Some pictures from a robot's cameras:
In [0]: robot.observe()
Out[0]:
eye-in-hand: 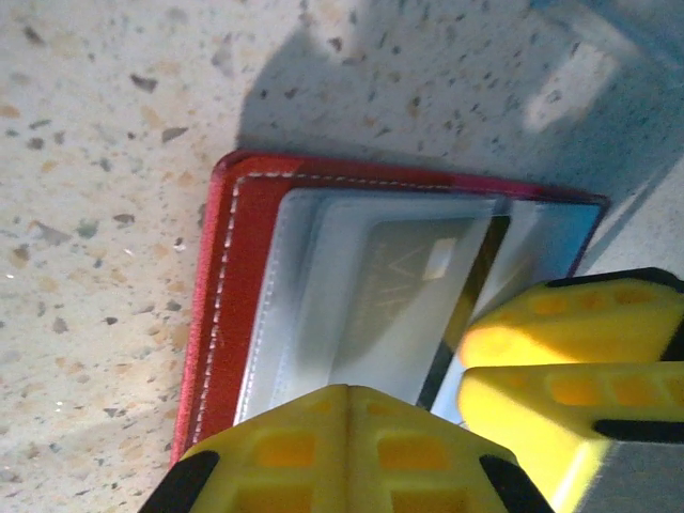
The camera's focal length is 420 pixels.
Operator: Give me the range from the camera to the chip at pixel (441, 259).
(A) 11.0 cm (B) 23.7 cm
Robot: (A) 11.0 cm
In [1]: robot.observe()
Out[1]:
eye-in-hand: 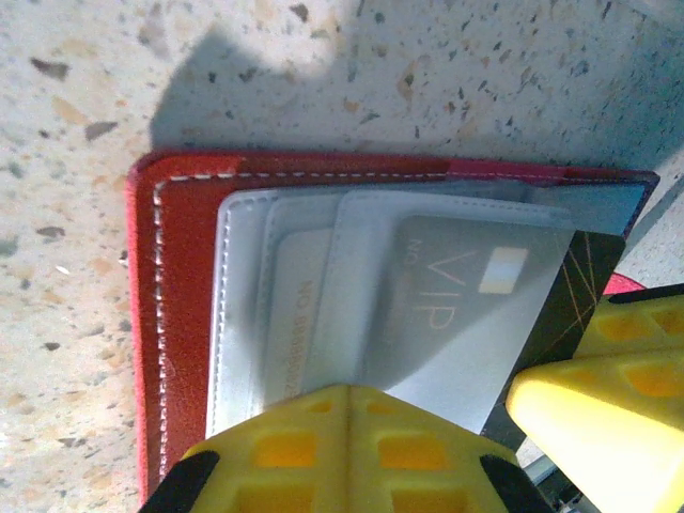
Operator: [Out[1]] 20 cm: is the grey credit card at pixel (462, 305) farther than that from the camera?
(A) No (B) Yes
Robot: (A) No
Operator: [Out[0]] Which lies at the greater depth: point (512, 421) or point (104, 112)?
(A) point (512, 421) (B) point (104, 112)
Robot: (A) point (512, 421)
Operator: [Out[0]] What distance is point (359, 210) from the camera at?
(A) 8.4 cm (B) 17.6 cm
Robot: (A) 8.4 cm
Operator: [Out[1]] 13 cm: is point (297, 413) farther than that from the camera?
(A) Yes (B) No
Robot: (B) No
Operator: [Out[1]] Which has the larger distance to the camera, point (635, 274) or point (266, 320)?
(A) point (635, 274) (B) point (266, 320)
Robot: (A) point (635, 274)
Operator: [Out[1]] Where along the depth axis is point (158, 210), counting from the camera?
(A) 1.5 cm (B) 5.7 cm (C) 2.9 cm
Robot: (B) 5.7 cm
